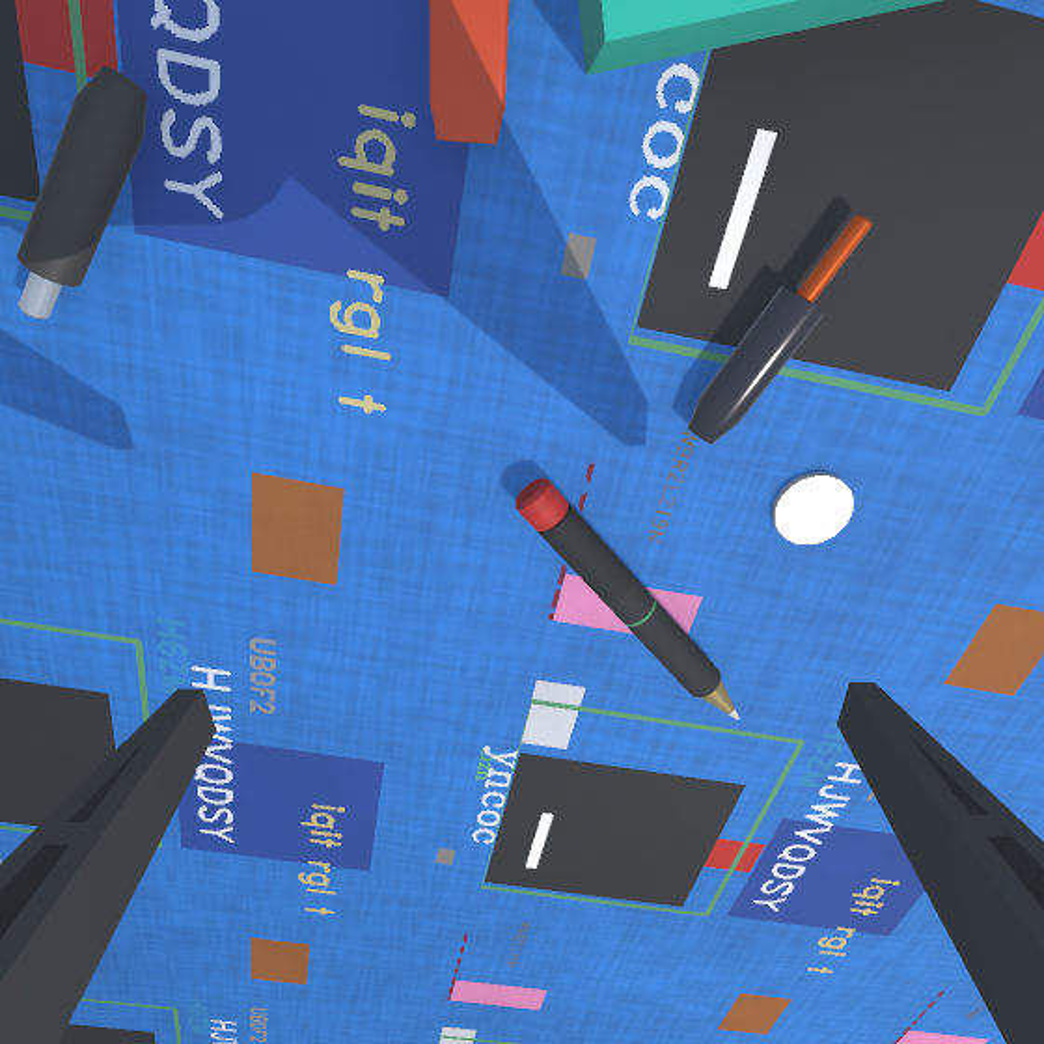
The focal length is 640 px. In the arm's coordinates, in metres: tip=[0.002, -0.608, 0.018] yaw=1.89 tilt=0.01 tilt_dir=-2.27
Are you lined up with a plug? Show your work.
Plug: at (770, 343)
Spot straight below the gripper: (525, 533)
Error right in the image ~ 0.051 m
Error up in the image ~ 0.050 m
Image right, in the arm's axes = (cos(yaw), sin(yaw)) = (cos(1.89), sin(1.89)) = (-0.314, 0.949)
Image up, in the arm's axes = (-sin(yaw), cos(yaw)) = (-0.949, -0.314)
Move = error right * image right + error up * image up = 0.051 * (-0.314, 0.949) + 0.050 * (-0.949, -0.314) = (-0.063, 0.033) m
Target = tip + move = (0.002, -0.608) + (-0.063, 0.033) = (-0.061, -0.575) m
Distance to move = sqrt((-0.063)**2 + 0.033**2) = 0.071 m
Lined up (within 0.02 m)? 0.071 >= 0.02, so no
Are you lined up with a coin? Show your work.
Coin: at (813, 508)
Spot straight below the gripper: (525, 533)
Error right in the image ~ 0.072 m
Error up in the image ~ 0.008 m
Image right, in the arm's axes = (cos(yaw), sin(yaw)) = (cos(1.89), sin(1.89)) = (-0.314, 0.949)
Image up, in the arm's axes = (-sin(yaw), cos(yaw)) = (-0.949, -0.314)
Move = error right * image right + error up * image up = 0.072 * (-0.314, 0.949) + 0.008 * (-0.949, -0.314) = (-0.030, 0.066) m
Target = tip + move = (0.002, -0.608) + (-0.030, 0.066) = (-0.028, -0.542) m
Distance to move = sqrt((-0.030)**2 + 0.066**2) = 0.072 m
Lined up (within 0.02 m)? 0.072 >= 0.02, so no
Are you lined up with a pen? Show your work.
Pen: at (621, 591)
Spot straight below the gripper: (525, 533)
Error right in the image ~ 0.024 m
Error up in the image ~ -0.011 m
Image right, in the arm's axes = (cos(yaw), sin(yaw)) = (cos(1.89), sin(1.89)) = (-0.314, 0.949)
Image up, in the arm's axes = (-sin(yaw), cos(yaw)) = (-0.949, -0.314)
Move = error right * image right + error up * image up = 0.024 * (-0.314, 0.949) + (-0.011) * (-0.949, -0.314) = (0.003, 0.026) m
Target = tip + move = (0.002, -0.608) + (0.003, 0.026) = (0.005, -0.582) m
Distance to move = sqrt(0.003**2 + 0.026**2) = 0.026 m
Lined up (within 0.02 m)? 0.026 >= 0.02, so no
